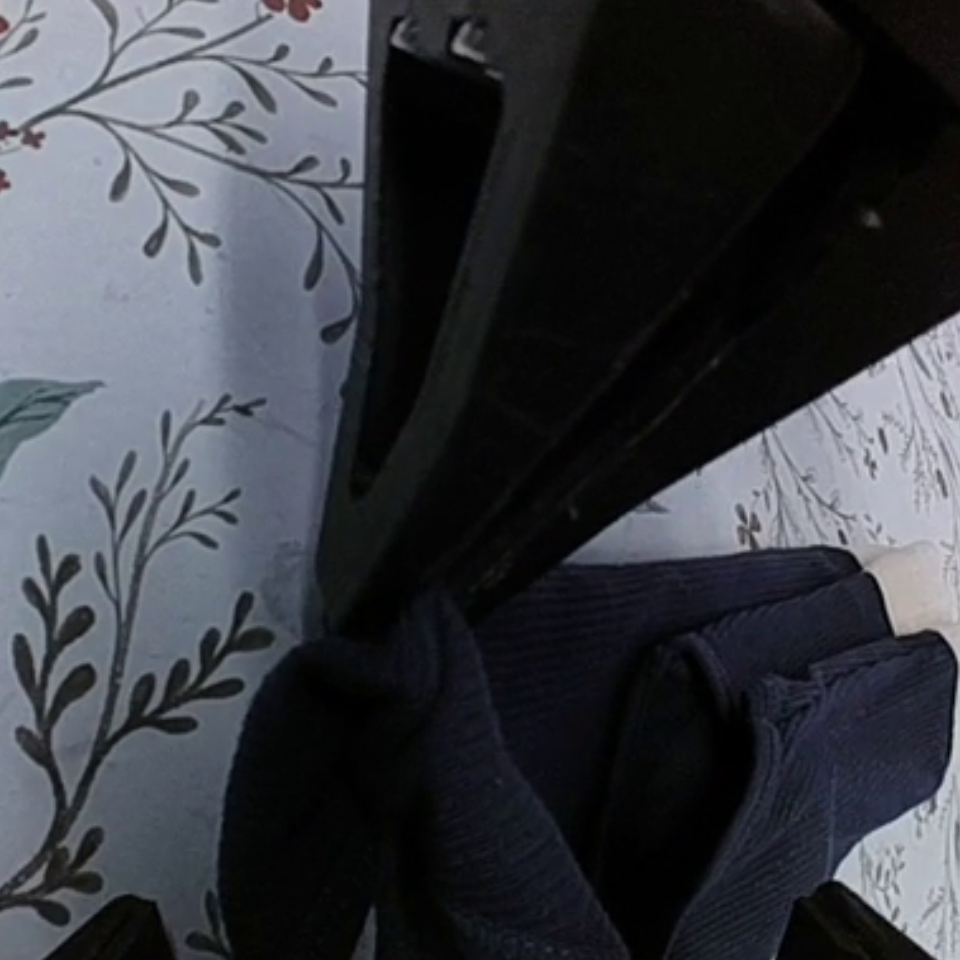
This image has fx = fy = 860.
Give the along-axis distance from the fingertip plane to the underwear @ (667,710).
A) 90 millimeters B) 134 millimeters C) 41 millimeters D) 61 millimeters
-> D
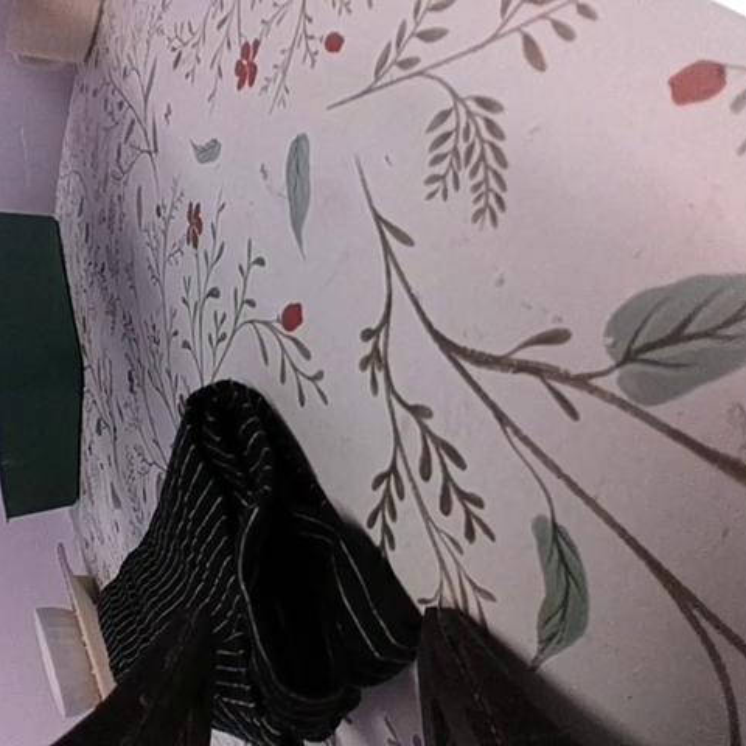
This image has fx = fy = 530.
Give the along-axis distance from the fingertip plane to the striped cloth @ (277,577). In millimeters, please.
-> 16 millimeters
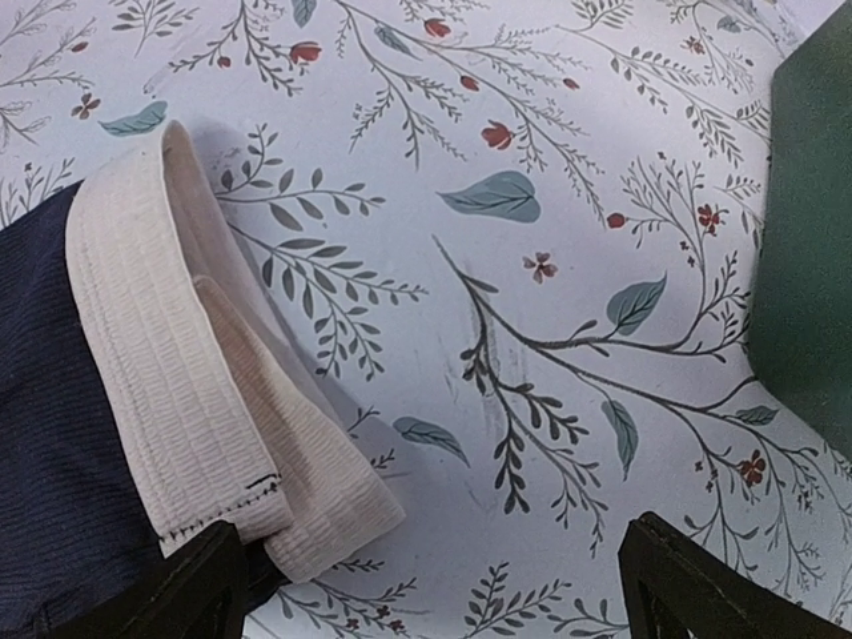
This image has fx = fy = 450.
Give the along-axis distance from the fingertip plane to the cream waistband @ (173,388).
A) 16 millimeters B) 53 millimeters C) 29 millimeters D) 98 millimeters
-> A
